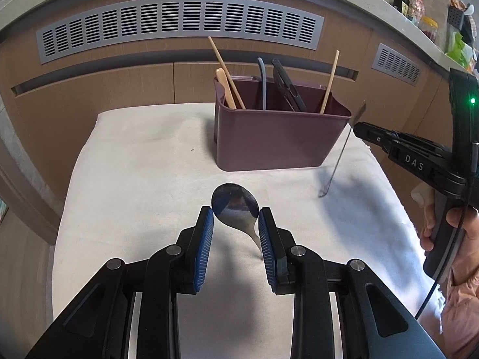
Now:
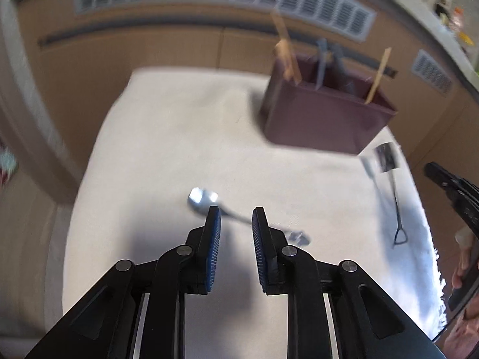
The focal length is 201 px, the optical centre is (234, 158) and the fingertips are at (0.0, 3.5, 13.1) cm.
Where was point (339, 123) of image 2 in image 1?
[289, 139]
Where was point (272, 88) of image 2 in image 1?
[217, 114]
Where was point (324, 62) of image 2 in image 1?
[265, 79]
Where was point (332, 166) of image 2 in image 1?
[290, 182]
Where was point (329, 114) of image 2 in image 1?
[275, 132]
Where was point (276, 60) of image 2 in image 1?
[215, 87]
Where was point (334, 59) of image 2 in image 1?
[277, 73]
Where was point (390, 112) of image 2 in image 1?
[344, 116]
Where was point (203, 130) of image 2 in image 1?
[160, 164]
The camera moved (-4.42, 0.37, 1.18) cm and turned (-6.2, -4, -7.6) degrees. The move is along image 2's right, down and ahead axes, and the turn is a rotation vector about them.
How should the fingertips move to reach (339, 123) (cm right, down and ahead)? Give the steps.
In image 1: (289, 139)
Lens distortion: too large to triangulate
Estimated depth ≈ 23.3 cm
Right of the camera ≈ 13.7 cm
Down from the camera ≈ -4.6 cm
From the fingertips = (right, down, depth) - fingertips = (13.7, -4.6, 23.3) - (0.0, 3.5, 13.1) = (13.7, -8.1, 10.2) cm
If I closed now, would that point be between the fingertips? no
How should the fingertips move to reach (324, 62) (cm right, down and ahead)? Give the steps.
In image 1: (265, 79)
Lens distortion: too large to triangulate
Estimated depth ≈ 23.0 cm
Right of the camera ≈ 12.2 cm
Down from the camera ≈ -13.1 cm
From the fingertips = (right, down, depth) - fingertips = (12.2, -13.1, 23.0) - (0.0, 3.5, 13.1) = (12.2, -16.6, 9.9) cm
If I closed now, would that point be between the fingertips? no
